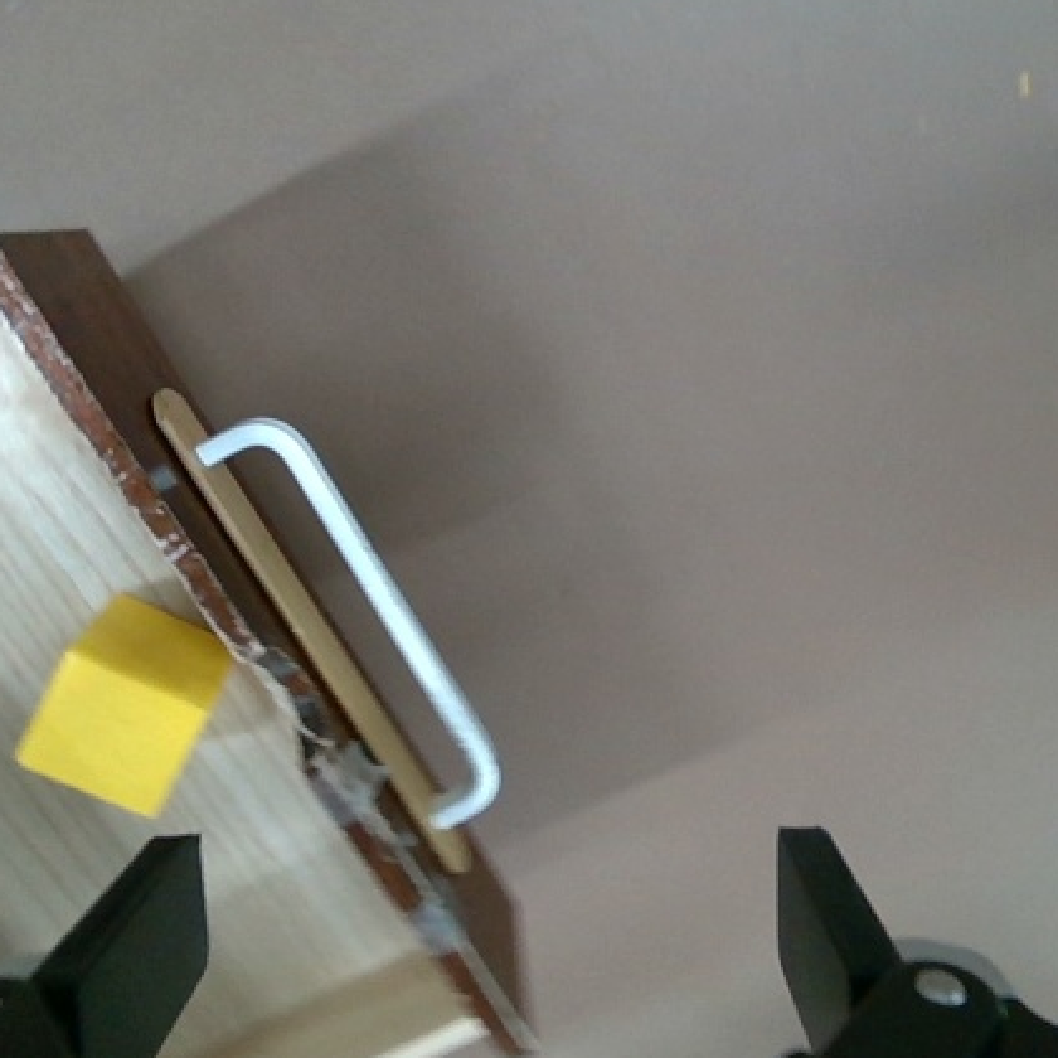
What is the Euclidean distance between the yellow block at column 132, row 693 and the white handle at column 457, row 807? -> approximately 12.1 cm
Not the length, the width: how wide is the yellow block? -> approximately 4.8 cm
